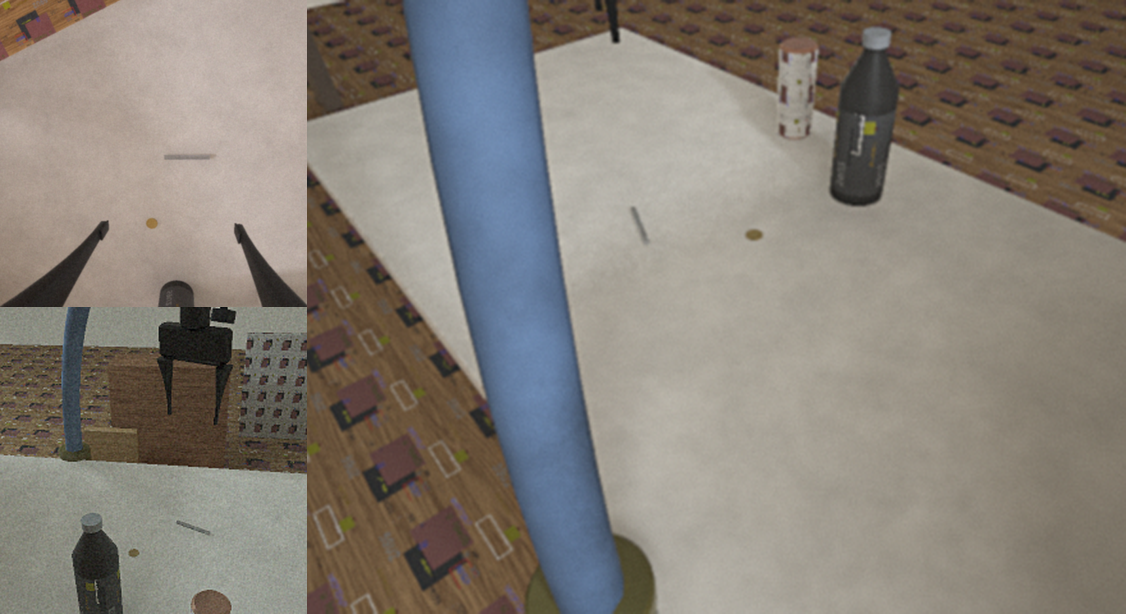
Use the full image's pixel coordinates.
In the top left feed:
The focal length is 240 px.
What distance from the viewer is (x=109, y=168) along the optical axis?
438 mm

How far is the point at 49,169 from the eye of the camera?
0.453m

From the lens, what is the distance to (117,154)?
0.429m

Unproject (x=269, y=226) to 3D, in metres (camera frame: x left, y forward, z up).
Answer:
(-0.215, 0.422, -0.135)

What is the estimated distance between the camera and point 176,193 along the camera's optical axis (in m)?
0.431

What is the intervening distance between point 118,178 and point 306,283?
419 millimetres

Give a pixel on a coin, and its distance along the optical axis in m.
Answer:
(151, 223), 0.449 m

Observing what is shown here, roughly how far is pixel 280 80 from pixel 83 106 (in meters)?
0.327

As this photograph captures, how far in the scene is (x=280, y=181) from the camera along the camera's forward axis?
40.1cm

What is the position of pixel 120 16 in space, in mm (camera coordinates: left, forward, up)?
(49, 380, 211)

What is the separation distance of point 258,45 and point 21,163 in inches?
17.70

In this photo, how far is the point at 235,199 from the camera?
41.9 cm

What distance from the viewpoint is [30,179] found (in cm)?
46.2

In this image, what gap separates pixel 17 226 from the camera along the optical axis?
0.488 m
